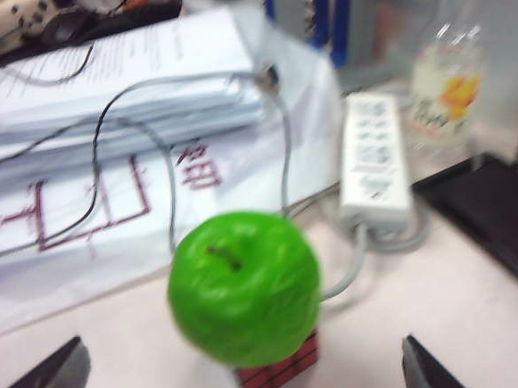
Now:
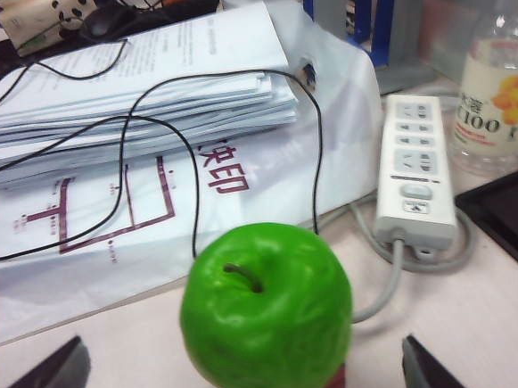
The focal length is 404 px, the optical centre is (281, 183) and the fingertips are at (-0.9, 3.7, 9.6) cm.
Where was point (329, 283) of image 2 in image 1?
[299, 257]
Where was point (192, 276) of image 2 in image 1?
[176, 260]
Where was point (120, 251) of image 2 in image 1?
[99, 247]
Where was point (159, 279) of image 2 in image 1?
[138, 271]
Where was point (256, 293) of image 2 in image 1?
[236, 270]
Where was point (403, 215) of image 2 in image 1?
[364, 202]
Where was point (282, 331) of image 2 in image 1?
[260, 300]
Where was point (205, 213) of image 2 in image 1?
[180, 208]
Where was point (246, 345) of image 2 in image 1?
[229, 313]
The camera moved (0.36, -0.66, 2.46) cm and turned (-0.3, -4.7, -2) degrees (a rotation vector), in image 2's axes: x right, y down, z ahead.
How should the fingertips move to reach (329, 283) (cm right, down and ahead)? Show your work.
In image 1: (299, 257)
Lens distortion: small
With the camera's turn undone = (299, 257) rotated by (0.3, 4.7, 2) degrees = (330, 256)
Disparity in y = 256 - 283 = -27 px
Pixels from centre = 256 - 183 = 73 px
Depth = (focal length * move down - pixels from centre * move ahead) / disparity = (404 * (-0.66) - 73 * 2.46) / (-27) = (-266.64 - 179.58) / (-27) = -446.22 / (-27) = 16.5 cm
Right of the camera = (x - centre x) * depth / focal length = (329 - 281) * 16.5 / 404 = 2.0 cm
Down from the camera = (y - centre y) * depth / focal length = (283 - 183) * 16.5 / 404 = 4.1 cm
From the fingertips = (right, down, depth) - fingertips = (2.0, 4.1, 16.5) - (-0.9, 3.7, 9.6) = (2.9, 0.4, 6.9) cm
Is that point where the fingertips would close? no
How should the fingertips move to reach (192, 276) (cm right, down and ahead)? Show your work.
In image 1: (176, 260)
Lens distortion: small
With the camera's turn undone = (176, 260) rotated by (0.3, 4.7, 2) degrees = (208, 253)
Disparity in y = 253 - 276 = -23 px
Pixels from centre = 253 - 183 = 70 px
Depth = (focal length * move down - pixels from centre * move ahead) / disparity = (404 * (-0.66) - 70 * 2.46) / (-23) = (-266.64 - 172.2) / (-23) = -438.84 / (-23) = 19.1 cm
Right of the camera = (x - centre x) * depth / focal length = (192 - 281) * 19.1 / 404 = -4.2 cm
Down from the camera = (y - centre y) * depth / focal length = (276 - 183) * 19.1 / 404 = 4.4 cm
From the fingertips = (right, down, depth) - fingertips = (-4.2, 4.4, 19.1) - (-0.9, 3.7, 9.6) = (-3.3, 0.7, 9.5) cm
Is that point where the fingertips would close? no
